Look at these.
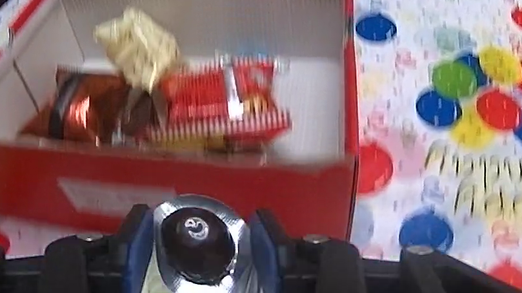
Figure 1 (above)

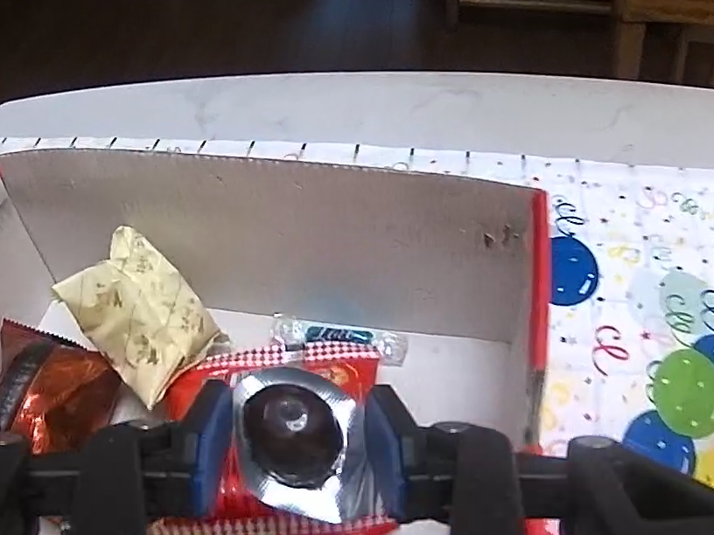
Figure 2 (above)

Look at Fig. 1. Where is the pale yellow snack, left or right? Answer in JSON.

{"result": "left"}

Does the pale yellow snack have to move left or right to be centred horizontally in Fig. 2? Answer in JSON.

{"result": "right"}

